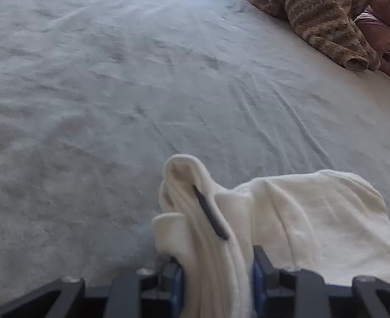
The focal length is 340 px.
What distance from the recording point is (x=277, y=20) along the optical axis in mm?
837

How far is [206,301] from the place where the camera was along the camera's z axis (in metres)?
0.12

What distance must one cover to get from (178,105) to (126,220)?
14.2 cm

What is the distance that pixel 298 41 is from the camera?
2.370 feet

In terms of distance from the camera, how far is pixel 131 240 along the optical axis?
0.18 m

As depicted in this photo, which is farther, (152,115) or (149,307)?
(152,115)

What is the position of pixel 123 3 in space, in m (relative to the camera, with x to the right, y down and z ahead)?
(-0.115, -0.245, 0.494)

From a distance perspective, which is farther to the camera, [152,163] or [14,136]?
[152,163]

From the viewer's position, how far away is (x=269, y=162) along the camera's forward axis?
11.01 inches

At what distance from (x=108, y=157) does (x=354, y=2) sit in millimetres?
1034

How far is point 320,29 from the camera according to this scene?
2.399 ft

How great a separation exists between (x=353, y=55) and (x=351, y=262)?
648 millimetres

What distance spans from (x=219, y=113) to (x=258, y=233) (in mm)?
165

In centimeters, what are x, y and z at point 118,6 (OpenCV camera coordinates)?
(-11.7, -22.8, 46.9)

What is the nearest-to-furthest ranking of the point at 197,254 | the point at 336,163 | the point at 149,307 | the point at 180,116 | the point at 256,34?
the point at 149,307, the point at 197,254, the point at 180,116, the point at 336,163, the point at 256,34

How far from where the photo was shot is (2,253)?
13.9 centimetres

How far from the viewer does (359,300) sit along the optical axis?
8.2cm
